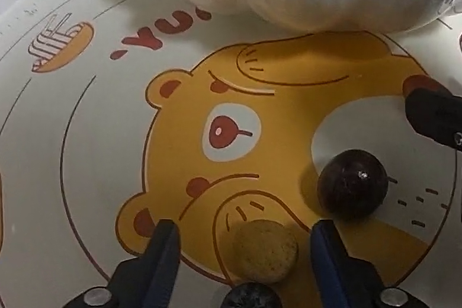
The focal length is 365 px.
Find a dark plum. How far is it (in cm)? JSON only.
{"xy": [351, 185], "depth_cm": 12.5}
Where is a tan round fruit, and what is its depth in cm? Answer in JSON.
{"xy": [265, 251], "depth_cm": 11.7}
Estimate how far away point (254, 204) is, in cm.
14.6
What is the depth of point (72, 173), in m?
0.16
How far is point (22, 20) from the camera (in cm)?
25.0
